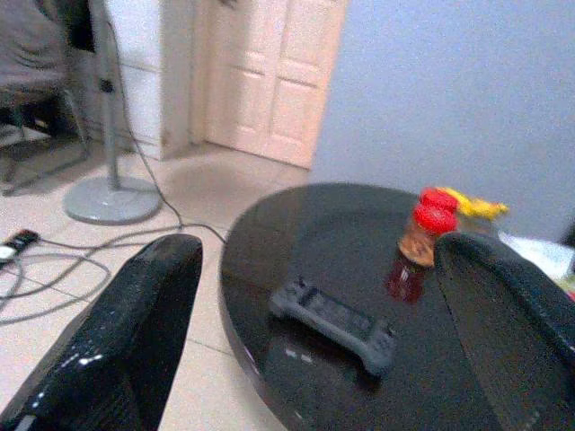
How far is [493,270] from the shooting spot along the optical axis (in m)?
0.077

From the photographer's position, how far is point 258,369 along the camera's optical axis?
0.472 meters

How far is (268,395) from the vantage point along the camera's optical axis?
0.459 meters

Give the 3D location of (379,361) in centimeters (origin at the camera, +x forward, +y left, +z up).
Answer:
(45.5, -11.2, -18.1)

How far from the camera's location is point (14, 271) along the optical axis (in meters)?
1.015

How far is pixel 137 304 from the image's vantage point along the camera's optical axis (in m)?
0.064

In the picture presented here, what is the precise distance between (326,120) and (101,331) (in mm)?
1018

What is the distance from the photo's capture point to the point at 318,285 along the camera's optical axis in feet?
1.973

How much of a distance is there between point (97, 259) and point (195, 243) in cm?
114.8

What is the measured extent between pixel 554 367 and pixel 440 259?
4.3 centimetres

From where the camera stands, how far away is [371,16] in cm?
88.8

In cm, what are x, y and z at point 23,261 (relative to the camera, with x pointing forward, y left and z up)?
(104.6, 75.4, -13.2)

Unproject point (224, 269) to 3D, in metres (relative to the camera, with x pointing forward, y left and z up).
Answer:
(0.611, 0.108, -0.090)

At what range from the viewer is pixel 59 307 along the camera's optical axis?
950 millimetres

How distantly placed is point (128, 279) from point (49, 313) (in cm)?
106.4

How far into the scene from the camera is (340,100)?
0.985m

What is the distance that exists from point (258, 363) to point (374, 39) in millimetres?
786

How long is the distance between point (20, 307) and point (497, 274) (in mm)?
1146
